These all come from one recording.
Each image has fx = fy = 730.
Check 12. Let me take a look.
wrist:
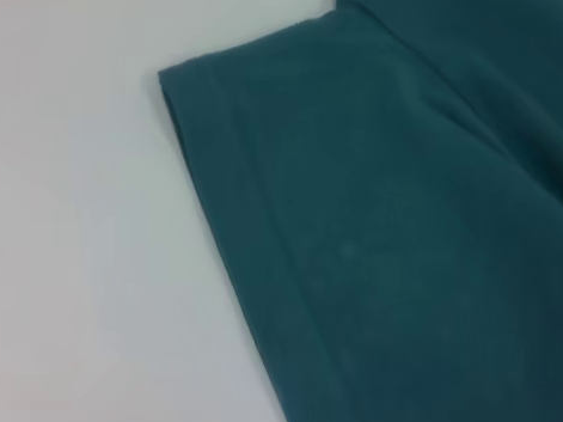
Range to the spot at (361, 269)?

23.4 cm.

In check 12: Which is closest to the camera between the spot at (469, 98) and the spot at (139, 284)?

The spot at (139, 284).

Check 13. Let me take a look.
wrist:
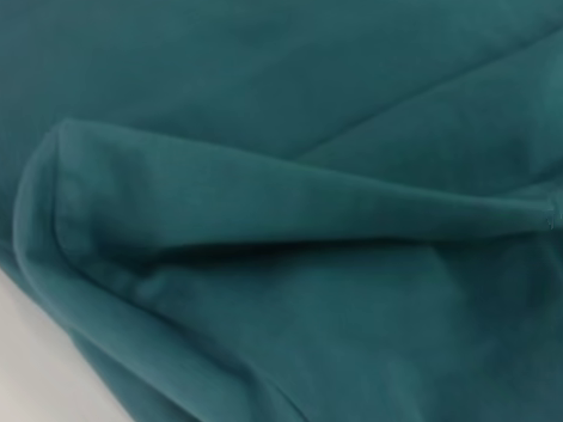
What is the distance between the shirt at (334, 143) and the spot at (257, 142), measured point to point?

3.0 cm.

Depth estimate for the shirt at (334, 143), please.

28.0 cm.

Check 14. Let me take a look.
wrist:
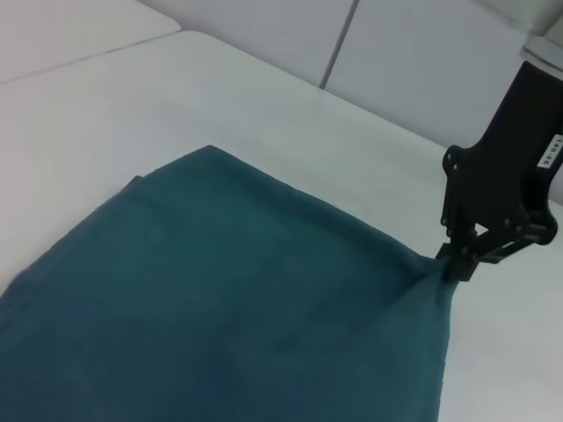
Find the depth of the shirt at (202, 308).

43.0 cm.

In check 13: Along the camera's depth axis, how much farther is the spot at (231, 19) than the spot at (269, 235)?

6.0 cm.

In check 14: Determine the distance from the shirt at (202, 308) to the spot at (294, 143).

28.6 cm.

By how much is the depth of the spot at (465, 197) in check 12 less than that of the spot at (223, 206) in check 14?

28.2 cm.

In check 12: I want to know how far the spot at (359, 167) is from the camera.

25.0 cm.

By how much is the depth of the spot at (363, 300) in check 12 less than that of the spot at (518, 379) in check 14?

25.1 cm.

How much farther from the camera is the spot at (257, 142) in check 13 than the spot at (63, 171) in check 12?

4.1 cm.

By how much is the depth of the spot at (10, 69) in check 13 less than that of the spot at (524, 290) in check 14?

30.5 cm.

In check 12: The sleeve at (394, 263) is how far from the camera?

23.6 cm.

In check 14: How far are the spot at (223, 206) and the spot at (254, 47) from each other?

37.1 cm.

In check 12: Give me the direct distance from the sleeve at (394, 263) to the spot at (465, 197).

3.5 cm.

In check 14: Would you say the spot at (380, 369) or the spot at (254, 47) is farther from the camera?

The spot at (254, 47).

